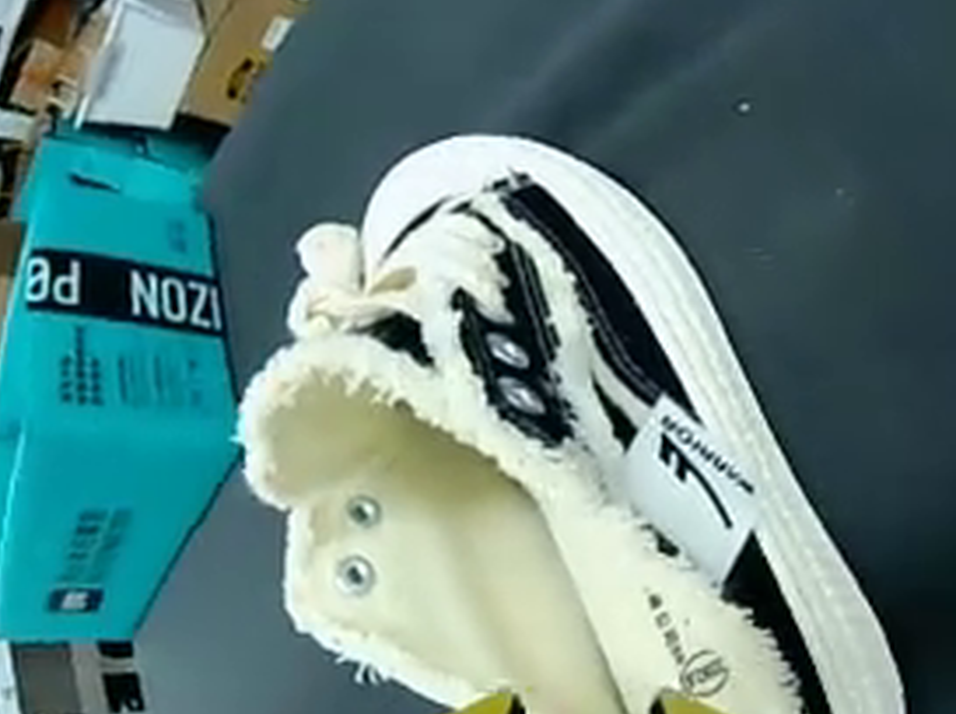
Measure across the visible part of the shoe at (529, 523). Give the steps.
Physical size ≈ 13.0 cm
Edge pixels: (314, 636), (755, 406)
Size in the image = sqrt((755 - 314)^2 + (636 - 406)^2) = 497 px
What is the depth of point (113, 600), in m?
0.515
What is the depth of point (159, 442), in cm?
39.3
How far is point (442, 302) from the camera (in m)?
0.167
